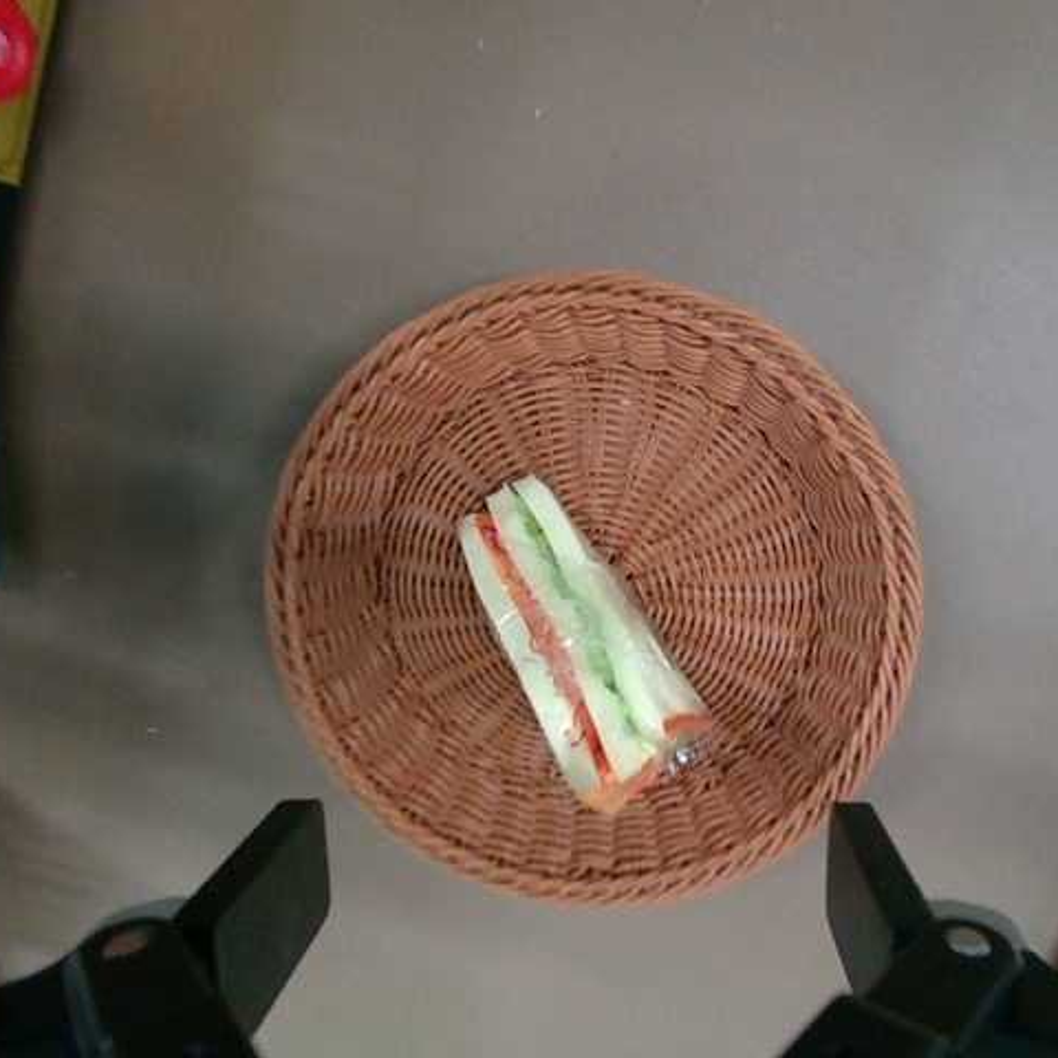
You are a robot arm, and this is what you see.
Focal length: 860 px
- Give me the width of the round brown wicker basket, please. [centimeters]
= 28.9
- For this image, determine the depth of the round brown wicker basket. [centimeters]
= 39.9
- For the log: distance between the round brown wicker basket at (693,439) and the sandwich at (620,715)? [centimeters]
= 14.0
